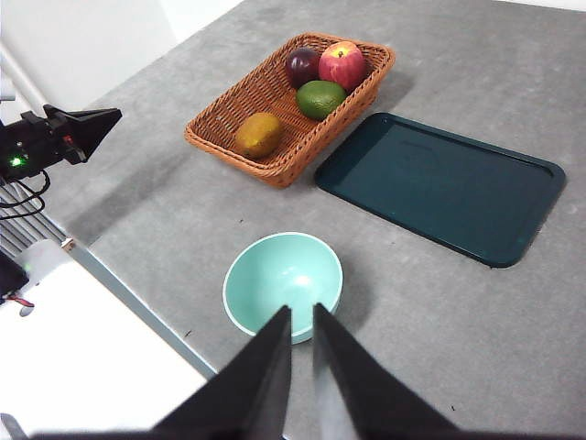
Operator: Does the red apple @ 342,64 stretch wider than 28 mm?
Robot: yes
Operator: I want to know how far the red apple @ 342,64 is from the camera. Give it in mm. Just the number.
Robot: 585
Operator: Say the depth of the bowl @ 289,269. Give it in mm. Just the number.
Robot: 454
